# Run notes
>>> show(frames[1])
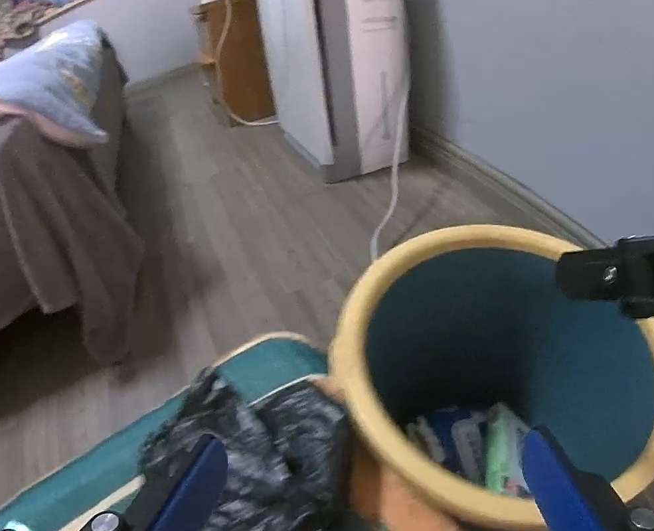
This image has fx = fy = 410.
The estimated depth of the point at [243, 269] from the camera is 30.9 inches.
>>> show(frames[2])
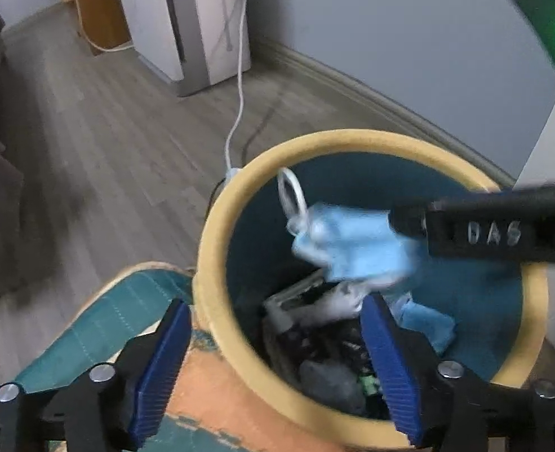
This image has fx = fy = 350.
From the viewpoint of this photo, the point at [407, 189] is 12.6 inches away.
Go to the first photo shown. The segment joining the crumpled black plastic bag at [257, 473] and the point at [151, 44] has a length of 123.6 inches.
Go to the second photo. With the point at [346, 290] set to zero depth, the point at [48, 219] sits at 10.1 inches.
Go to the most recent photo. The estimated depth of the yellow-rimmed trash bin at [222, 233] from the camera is 9.3 inches.
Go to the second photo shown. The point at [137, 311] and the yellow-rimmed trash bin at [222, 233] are 3.4 inches apart.
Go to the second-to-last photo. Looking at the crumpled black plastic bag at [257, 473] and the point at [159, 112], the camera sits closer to the crumpled black plastic bag at [257, 473].
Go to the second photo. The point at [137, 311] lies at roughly 9.2 inches from the camera.
